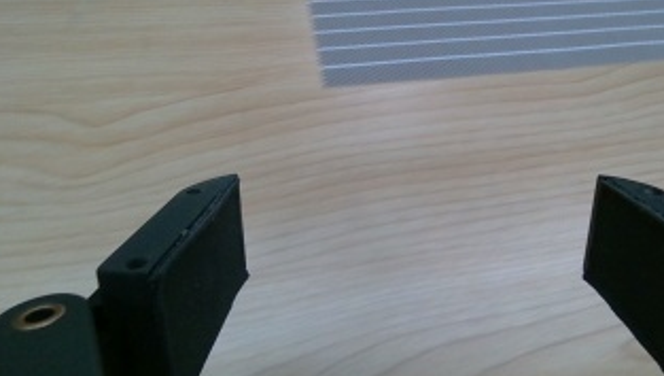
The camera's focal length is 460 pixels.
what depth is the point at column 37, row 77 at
The depth is 208 millimetres.
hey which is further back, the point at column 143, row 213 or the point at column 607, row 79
The point at column 607, row 79, by depth.
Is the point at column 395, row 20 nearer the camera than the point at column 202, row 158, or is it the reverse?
Pretty sure it's the point at column 202, row 158.
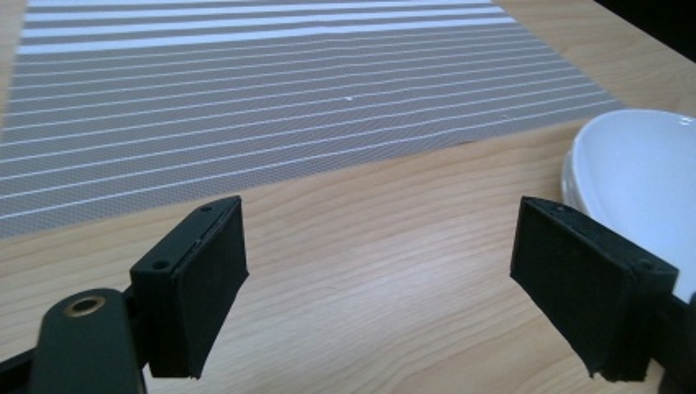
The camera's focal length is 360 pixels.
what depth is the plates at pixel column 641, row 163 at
The depth is 247 millimetres.
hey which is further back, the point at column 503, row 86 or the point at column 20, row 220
The point at column 503, row 86, by depth.
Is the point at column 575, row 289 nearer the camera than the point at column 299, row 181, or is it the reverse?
Pretty sure it's the point at column 575, row 289.
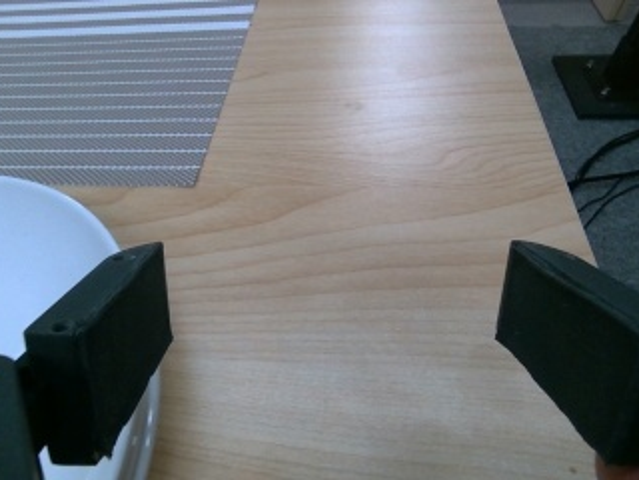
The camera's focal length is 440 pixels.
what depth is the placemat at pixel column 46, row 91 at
The depth is 265 millimetres.
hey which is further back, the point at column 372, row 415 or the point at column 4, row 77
The point at column 4, row 77, by depth.
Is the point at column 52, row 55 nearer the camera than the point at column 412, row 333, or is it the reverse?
Pretty sure it's the point at column 412, row 333.
